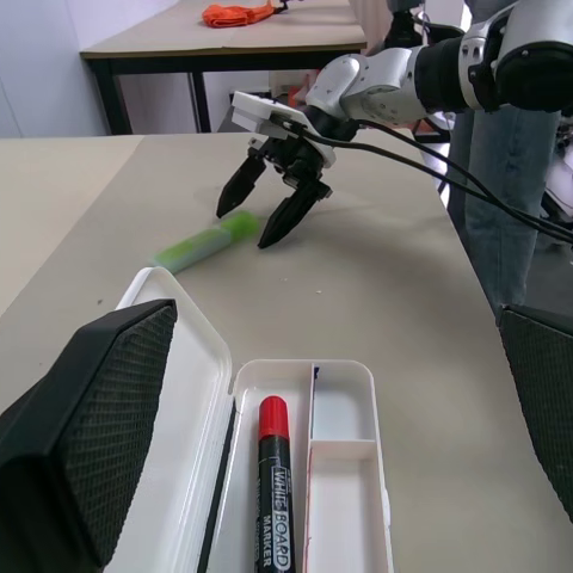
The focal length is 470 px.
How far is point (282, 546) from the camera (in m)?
0.21
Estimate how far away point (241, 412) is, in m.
0.28
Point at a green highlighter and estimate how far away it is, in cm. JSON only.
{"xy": [241, 226], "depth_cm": 45.8}
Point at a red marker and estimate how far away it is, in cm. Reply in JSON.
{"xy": [273, 552], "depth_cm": 20.4}
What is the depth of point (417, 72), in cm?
37.4
